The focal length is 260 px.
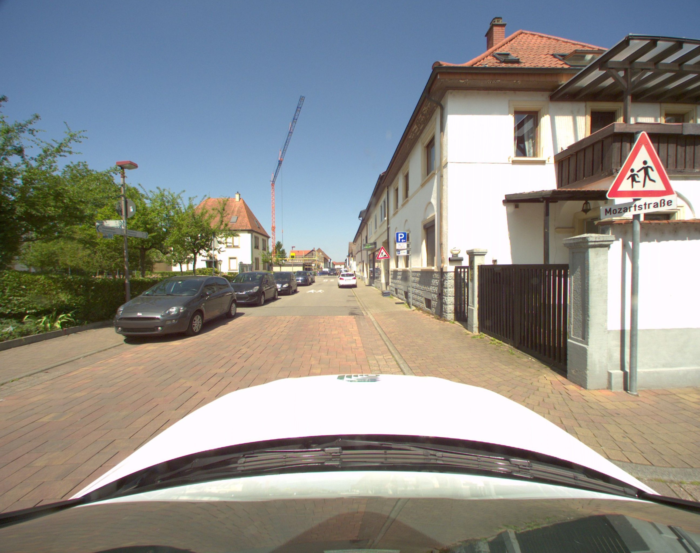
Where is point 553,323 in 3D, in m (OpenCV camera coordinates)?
(2.91, 0.71, 3.85)

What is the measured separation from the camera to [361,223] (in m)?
32.2

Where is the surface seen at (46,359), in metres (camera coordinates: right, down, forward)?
(-5.70, 1.55, 4.84)

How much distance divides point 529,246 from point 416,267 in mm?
3857

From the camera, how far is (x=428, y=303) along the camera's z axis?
9508 millimetres

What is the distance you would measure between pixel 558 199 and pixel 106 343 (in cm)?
1081

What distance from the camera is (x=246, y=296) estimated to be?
11.6 m

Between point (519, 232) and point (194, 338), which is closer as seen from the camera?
point (194, 338)

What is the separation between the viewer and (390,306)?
11.4 meters

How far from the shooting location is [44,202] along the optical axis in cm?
637

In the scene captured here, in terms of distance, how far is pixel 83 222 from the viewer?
708 centimetres

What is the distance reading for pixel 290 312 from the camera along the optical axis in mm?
10176

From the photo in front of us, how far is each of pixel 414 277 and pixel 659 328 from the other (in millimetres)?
7473

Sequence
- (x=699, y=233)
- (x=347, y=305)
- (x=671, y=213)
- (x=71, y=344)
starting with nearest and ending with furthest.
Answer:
1. (x=699, y=233)
2. (x=71, y=344)
3. (x=671, y=213)
4. (x=347, y=305)

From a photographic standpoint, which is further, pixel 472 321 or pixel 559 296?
pixel 472 321

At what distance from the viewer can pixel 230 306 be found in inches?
351

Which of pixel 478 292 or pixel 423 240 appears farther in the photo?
pixel 423 240

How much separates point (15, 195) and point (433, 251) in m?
11.1

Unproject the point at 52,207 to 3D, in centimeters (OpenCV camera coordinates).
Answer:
(-755, -167, 654)

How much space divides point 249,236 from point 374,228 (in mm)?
24376

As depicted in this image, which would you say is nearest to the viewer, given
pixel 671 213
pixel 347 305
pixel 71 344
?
pixel 71 344

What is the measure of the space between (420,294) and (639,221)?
634 centimetres

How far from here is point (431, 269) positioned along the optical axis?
8582 millimetres
